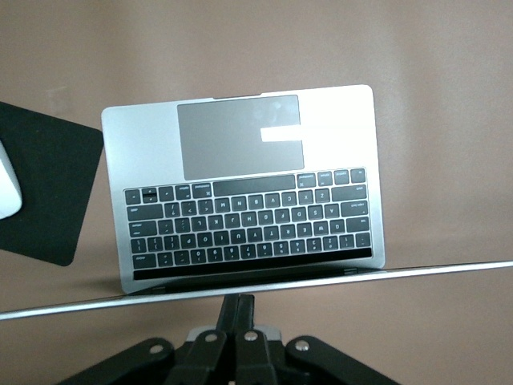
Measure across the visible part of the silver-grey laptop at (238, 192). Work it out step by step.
True size: about 30.2 cm
Opposite edges: (113, 204), (378, 180)
Apparent size = sqrt((378 - 113)^2 + (204 - 180)^2) = 266 px
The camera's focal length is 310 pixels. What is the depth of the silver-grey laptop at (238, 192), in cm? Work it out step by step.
Distance = focal length * true size / apparent size = 310 * 30.2 / 266 = 35.2 cm
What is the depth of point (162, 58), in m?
0.348
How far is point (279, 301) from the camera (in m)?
0.361
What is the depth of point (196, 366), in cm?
9.5
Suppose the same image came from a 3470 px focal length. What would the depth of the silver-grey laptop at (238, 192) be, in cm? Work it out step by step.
Distance = focal length * true size / apparent size = 3470 * 30.2 / 266 = 394.0 cm
